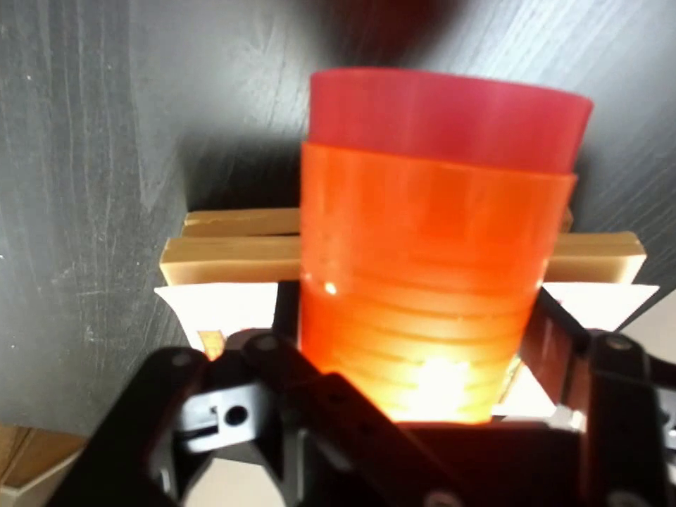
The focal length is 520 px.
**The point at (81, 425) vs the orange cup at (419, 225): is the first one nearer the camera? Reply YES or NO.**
NO.

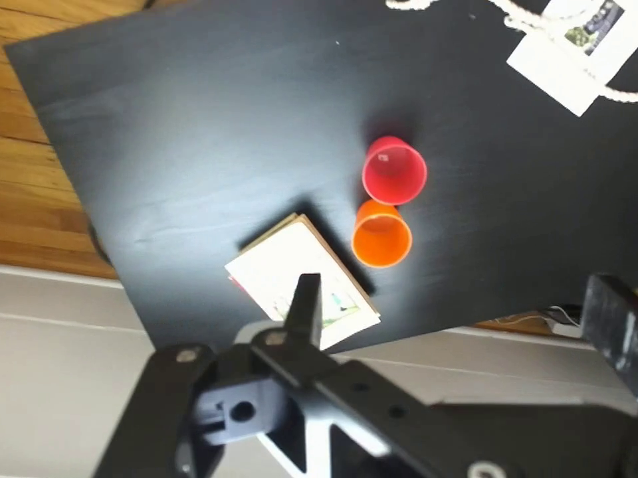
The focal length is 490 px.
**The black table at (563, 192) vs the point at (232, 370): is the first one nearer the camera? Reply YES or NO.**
NO.

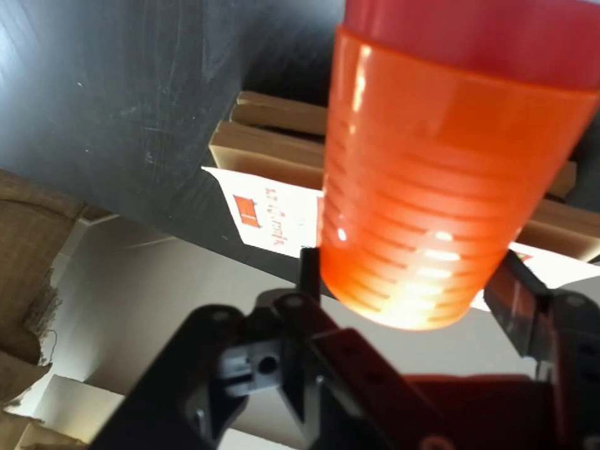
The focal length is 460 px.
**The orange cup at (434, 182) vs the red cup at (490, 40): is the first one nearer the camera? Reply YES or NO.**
NO.

